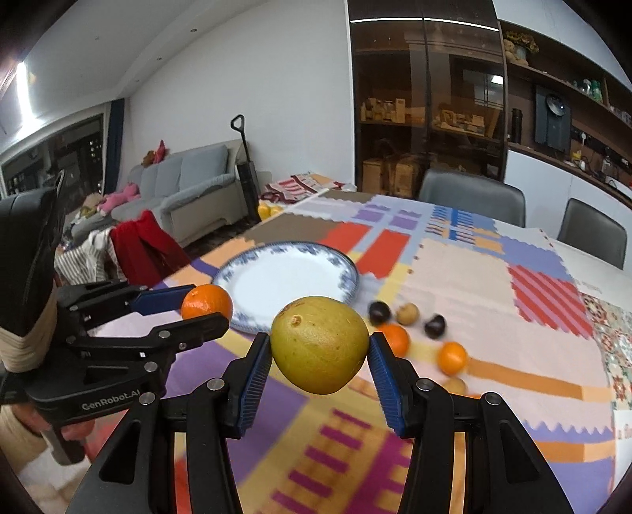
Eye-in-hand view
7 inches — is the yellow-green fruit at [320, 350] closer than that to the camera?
yes
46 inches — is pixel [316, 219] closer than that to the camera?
yes
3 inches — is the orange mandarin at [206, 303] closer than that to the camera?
no
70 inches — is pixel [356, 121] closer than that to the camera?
yes
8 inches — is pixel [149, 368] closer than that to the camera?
yes
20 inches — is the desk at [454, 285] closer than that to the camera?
yes
